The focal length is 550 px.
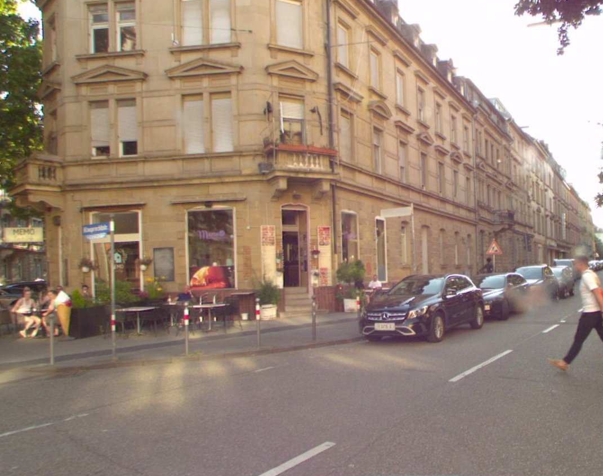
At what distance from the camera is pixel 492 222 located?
132ft

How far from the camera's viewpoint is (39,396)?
8.60m

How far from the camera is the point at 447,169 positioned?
105ft

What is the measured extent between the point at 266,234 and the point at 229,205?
1.61 metres

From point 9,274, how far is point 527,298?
49475 millimetres

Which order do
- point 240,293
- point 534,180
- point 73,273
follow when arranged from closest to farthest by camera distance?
point 240,293, point 73,273, point 534,180

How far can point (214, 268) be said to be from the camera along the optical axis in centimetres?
1929

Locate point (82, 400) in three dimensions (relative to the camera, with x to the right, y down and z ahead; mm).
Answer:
(-2866, 2184, 7896)

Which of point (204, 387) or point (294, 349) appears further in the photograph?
point (294, 349)

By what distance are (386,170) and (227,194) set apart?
26.7 feet

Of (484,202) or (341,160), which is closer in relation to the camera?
(341,160)

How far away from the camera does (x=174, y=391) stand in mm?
8065

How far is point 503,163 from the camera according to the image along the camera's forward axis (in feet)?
148

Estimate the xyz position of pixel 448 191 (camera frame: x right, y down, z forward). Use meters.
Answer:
(8.89, -2.77, 31.90)

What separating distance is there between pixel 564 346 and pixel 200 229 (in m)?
15.2

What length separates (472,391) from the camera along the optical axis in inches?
254

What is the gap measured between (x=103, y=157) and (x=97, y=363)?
10.9 metres

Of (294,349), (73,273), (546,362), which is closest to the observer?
(546,362)

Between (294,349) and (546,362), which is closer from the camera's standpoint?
(546,362)

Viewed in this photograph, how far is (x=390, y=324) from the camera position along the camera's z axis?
37.8 ft

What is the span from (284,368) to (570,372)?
4642 millimetres

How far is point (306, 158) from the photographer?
1869 cm

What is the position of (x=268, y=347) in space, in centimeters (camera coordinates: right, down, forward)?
(-63, 234, 1192)
